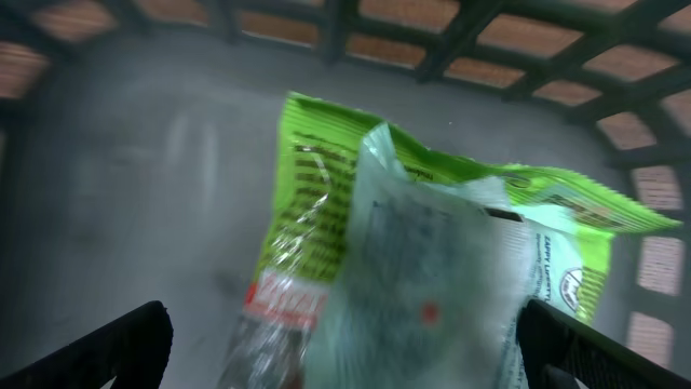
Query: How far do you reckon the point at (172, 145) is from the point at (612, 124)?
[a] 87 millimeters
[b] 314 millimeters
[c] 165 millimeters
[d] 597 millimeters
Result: [c]
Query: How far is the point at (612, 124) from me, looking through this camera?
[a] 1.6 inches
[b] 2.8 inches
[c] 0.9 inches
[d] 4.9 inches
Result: [d]
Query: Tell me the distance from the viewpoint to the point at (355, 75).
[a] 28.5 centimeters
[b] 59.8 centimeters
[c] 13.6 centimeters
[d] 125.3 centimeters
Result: [c]
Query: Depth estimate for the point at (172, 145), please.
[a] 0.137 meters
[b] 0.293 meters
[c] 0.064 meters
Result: [a]
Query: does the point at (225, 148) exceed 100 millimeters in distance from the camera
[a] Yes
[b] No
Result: [a]
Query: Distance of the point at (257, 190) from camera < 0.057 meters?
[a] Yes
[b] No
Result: [b]
